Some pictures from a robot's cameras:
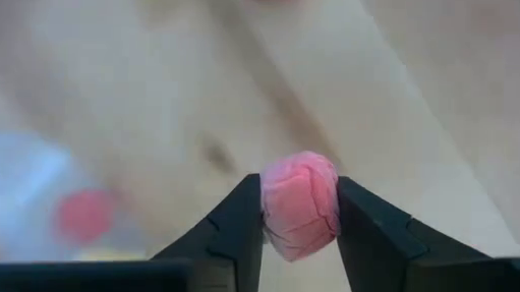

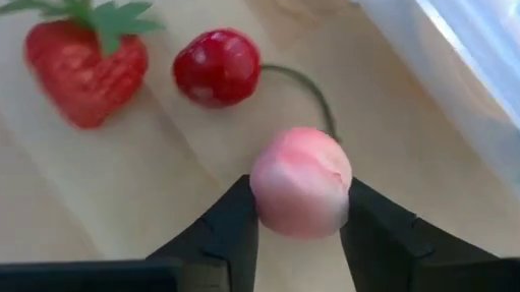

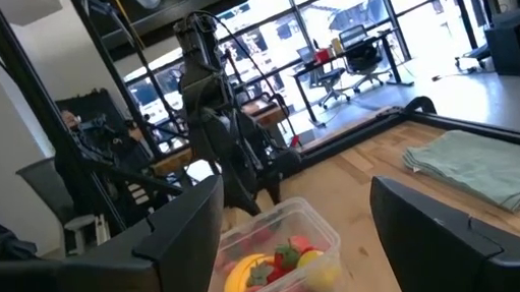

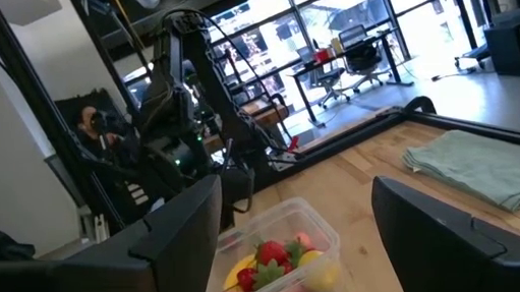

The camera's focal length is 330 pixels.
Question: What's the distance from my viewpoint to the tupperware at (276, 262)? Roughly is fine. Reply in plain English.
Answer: 0.39 metres.

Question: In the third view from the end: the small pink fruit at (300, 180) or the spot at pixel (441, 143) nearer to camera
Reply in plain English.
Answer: The small pink fruit at (300, 180) is in front.

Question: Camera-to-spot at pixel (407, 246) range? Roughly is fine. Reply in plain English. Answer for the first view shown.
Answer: 0.06 metres, roughly.

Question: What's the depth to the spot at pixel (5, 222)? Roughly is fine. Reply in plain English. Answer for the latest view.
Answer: Close to 3.21 metres.

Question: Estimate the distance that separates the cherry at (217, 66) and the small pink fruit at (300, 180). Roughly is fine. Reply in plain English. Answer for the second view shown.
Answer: I get 0.04 metres.

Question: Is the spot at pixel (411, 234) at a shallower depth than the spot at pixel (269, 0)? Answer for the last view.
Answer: yes

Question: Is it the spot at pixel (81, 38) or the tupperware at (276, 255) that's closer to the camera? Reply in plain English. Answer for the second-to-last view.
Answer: Pretty sure it's the tupperware at (276, 255).

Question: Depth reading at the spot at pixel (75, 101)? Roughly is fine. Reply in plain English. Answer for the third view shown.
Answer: It's 3.59 metres away.

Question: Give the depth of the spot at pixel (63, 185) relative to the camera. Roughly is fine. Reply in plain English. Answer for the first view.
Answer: Its depth is about 0.19 metres.

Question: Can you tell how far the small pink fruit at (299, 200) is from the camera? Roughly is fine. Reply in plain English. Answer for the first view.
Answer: Estimated at 0.10 metres.

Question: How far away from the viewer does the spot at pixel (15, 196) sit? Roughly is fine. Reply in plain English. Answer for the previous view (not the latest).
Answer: The camera is 3.21 metres from the spot at pixel (15, 196).

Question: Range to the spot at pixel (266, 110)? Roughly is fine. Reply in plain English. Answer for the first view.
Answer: That's 0.16 metres.

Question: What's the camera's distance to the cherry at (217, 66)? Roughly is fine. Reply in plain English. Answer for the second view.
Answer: Its depth is about 0.10 metres.

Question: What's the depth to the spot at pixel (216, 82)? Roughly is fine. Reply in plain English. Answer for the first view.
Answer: About 0.16 metres.

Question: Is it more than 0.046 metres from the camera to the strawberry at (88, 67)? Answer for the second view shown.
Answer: yes

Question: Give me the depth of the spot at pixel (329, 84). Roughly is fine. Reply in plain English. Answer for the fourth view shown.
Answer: I'd estimate 4.20 metres.

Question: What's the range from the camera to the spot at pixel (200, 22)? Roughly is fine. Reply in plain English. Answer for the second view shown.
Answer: 0.11 metres or so.

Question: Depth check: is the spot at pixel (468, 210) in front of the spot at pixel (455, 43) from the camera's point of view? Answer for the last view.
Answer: yes

